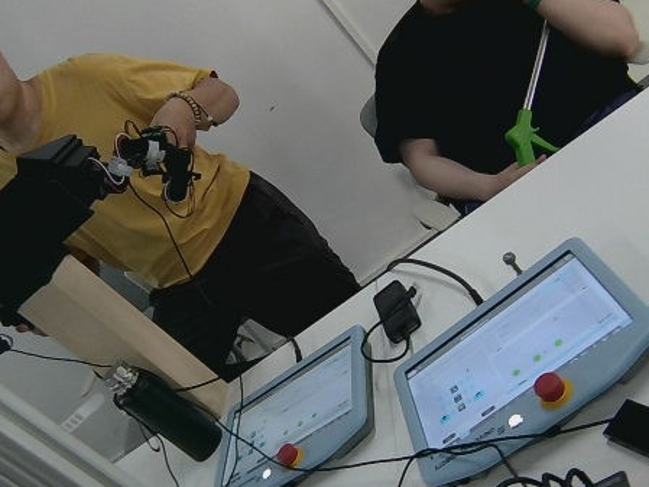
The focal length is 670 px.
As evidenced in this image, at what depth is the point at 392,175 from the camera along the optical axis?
240.5cm

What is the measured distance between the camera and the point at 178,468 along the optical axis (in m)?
1.189

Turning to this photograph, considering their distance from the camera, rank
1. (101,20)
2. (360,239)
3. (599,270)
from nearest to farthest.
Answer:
(599,270) → (101,20) → (360,239)

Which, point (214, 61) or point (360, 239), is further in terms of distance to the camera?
point (360, 239)

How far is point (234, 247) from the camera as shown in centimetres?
151.9

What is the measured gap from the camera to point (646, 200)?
33.01 inches

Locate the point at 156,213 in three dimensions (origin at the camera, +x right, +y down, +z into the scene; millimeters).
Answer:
(-365, -66, 1452)

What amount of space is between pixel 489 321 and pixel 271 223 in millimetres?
773

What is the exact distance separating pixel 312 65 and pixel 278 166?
37.5cm

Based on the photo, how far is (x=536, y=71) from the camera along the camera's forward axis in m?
1.368

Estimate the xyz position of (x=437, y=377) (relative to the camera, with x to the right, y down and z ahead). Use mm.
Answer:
(141, 168, 833)

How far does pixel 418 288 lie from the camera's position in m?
1.058

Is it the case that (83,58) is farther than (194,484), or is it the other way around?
(83,58)

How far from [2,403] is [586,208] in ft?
2.511

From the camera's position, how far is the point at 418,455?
2.469 ft

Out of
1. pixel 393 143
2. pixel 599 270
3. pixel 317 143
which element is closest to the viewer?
pixel 599 270

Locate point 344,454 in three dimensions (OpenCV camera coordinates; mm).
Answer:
(27, 284, 893)

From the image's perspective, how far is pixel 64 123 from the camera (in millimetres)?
1414

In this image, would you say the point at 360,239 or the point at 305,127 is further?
the point at 360,239

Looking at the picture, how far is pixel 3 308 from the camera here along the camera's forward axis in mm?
1096

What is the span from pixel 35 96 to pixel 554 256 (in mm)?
1103

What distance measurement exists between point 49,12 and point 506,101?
4.929 feet

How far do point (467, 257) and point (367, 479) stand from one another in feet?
1.212
